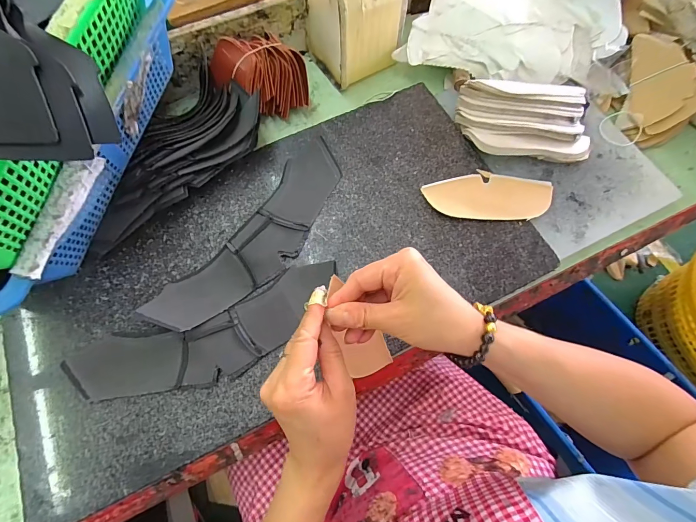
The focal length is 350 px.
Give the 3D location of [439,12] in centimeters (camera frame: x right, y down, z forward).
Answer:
(14.5, -39.6, 55.5)

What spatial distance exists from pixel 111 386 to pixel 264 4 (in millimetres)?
552

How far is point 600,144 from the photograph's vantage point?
48.7cm

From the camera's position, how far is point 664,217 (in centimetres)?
47.6

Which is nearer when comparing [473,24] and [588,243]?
[588,243]

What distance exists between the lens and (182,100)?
1.916ft

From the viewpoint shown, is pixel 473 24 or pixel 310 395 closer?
pixel 310 395

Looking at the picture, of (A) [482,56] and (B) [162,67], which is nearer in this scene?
(B) [162,67]

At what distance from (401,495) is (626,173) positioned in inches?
19.40

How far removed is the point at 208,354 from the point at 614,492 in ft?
1.215

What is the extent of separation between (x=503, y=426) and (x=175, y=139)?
22.45 inches

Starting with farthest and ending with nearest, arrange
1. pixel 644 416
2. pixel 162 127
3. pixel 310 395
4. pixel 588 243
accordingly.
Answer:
pixel 162 127
pixel 588 243
pixel 644 416
pixel 310 395

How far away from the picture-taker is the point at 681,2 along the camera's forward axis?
0.502 metres

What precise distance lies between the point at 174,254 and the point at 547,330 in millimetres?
862

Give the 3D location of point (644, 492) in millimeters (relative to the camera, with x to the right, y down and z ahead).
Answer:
(184, 144, 217)

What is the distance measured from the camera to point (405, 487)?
367 mm

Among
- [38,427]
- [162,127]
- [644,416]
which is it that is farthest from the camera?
[162,127]

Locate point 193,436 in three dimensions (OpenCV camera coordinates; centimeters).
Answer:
(-16.2, 18.4, 36.6)

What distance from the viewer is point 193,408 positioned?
377 millimetres

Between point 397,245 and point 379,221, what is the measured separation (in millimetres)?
40

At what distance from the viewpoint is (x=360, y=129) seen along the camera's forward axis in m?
0.505

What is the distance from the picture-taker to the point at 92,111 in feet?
0.856

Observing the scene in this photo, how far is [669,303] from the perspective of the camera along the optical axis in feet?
3.178
